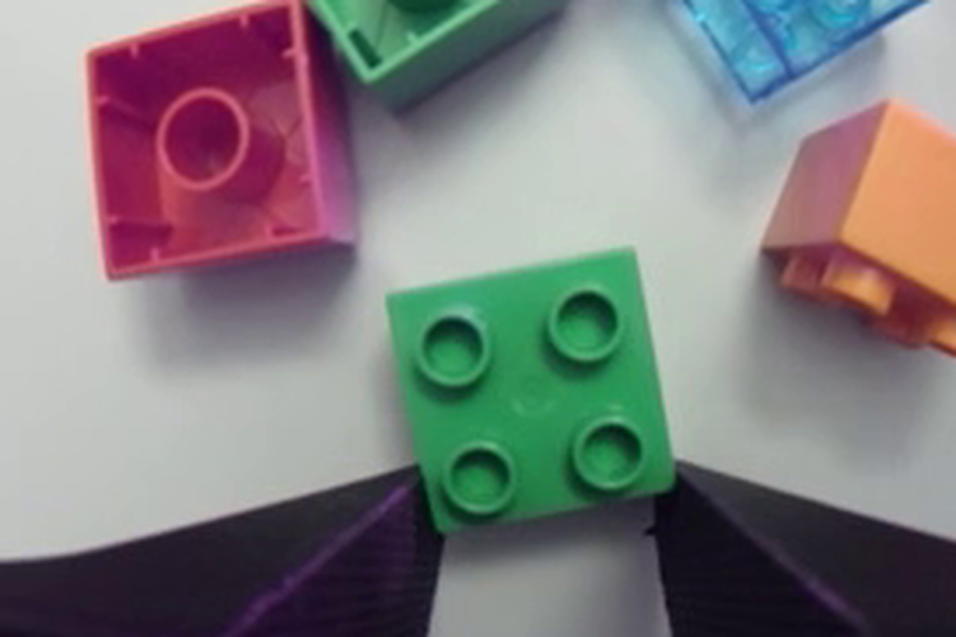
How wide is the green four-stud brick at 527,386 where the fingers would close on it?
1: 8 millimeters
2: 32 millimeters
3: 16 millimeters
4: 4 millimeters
2
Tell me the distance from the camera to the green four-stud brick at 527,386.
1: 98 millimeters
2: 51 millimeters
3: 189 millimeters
1
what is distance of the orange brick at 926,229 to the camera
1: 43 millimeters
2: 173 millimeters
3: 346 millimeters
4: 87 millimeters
4
